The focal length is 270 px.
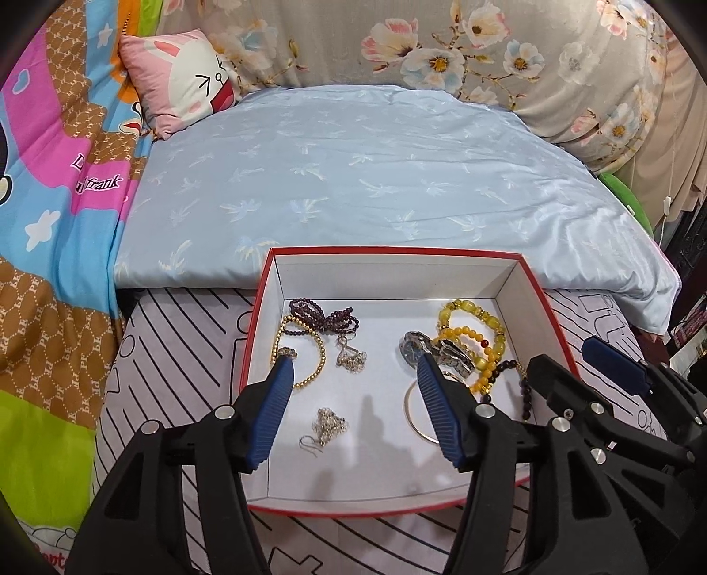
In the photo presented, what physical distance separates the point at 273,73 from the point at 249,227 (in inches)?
30.84

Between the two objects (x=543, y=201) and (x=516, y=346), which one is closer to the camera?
(x=516, y=346)

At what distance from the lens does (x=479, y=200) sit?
337 millimetres

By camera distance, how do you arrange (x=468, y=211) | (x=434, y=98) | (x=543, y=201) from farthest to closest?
(x=434, y=98) → (x=543, y=201) → (x=468, y=211)

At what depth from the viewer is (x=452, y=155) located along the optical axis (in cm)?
44.3

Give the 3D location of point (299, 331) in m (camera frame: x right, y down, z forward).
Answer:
(-0.046, 0.038, 0.229)

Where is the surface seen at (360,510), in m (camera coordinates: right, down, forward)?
(0.003, 0.111, 0.103)

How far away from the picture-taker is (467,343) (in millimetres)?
231

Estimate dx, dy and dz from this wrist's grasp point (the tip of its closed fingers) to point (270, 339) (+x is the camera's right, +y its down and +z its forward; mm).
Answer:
(-64, 5, 71)

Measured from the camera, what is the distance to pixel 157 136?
469 mm

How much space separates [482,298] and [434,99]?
76.0cm

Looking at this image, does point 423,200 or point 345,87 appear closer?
point 423,200

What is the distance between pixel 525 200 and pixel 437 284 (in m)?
0.272

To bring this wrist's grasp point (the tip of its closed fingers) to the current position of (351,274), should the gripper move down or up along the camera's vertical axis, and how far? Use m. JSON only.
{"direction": "up", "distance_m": 0.046}

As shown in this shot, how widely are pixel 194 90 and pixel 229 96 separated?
184 millimetres

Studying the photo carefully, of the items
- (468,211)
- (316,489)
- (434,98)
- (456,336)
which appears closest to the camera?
(316,489)

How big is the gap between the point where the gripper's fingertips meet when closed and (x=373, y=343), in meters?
0.101

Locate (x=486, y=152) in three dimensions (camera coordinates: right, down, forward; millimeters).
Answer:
(289, -293, 490)

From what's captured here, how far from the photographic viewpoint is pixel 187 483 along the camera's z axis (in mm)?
135

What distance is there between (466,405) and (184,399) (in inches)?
8.34

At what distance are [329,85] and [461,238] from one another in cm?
79.4

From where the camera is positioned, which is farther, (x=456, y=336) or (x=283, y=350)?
(x=456, y=336)

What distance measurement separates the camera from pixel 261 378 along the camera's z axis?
0.555ft

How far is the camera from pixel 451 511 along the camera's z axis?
13.7 cm

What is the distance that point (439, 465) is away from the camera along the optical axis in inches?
6.39

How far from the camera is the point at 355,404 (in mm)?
194

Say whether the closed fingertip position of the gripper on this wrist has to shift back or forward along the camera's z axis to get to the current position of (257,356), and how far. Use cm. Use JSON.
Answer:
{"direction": "forward", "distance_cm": 3.6}
